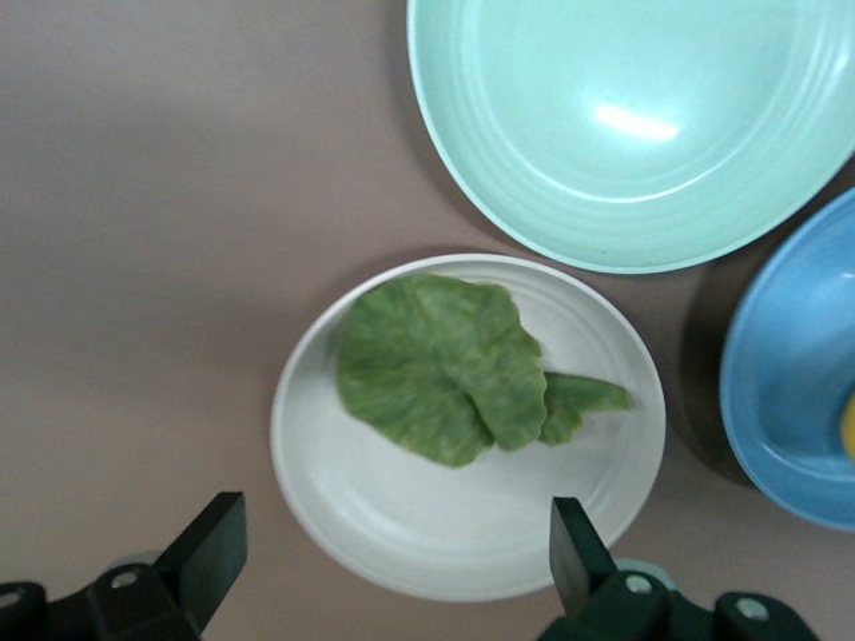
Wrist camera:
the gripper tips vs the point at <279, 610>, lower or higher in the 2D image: Higher
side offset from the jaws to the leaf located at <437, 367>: Right 1.3 cm
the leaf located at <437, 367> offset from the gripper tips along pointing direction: 9.7 cm
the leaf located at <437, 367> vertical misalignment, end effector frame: Up 3.3 cm
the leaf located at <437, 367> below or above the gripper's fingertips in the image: Above
